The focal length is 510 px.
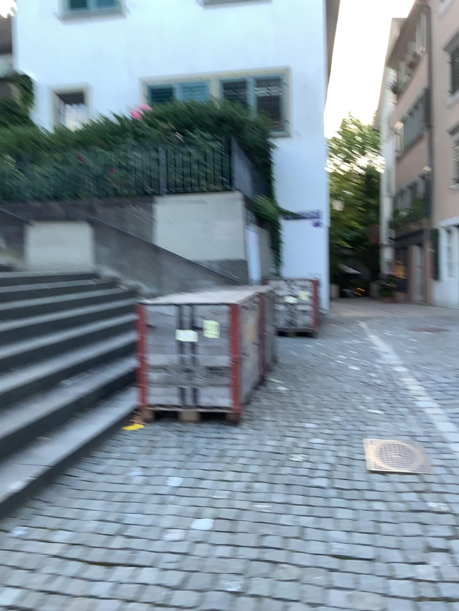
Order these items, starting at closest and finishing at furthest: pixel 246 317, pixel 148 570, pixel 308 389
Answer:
1. pixel 148 570
2. pixel 246 317
3. pixel 308 389

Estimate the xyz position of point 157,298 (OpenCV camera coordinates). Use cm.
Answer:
(-56, 0, 399)

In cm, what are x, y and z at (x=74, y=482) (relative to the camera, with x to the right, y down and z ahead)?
(-87, 103, 286)

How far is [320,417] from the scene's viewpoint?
3.92 metres

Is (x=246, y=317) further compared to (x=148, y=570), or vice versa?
(x=246, y=317)

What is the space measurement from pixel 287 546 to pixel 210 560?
1.14 feet

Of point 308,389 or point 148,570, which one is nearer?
point 148,570

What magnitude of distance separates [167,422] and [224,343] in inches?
29.9

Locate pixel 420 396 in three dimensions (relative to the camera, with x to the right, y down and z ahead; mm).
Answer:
(1660, 842, 4379)

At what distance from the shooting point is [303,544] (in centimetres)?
225

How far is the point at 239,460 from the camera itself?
10.3ft

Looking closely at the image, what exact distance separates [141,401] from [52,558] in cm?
184

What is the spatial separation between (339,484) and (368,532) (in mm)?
467

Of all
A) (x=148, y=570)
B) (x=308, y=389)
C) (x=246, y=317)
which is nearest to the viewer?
(x=148, y=570)

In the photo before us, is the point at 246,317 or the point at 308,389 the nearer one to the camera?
the point at 246,317

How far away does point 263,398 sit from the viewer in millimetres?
4449

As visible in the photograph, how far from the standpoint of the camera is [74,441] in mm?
3254

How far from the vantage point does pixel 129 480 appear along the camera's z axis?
288 centimetres

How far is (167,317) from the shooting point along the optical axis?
3.87 meters

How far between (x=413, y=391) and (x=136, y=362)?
2.45 metres

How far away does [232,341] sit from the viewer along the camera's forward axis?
3803mm

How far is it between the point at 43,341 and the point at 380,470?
3141mm

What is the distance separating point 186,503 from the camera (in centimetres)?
261
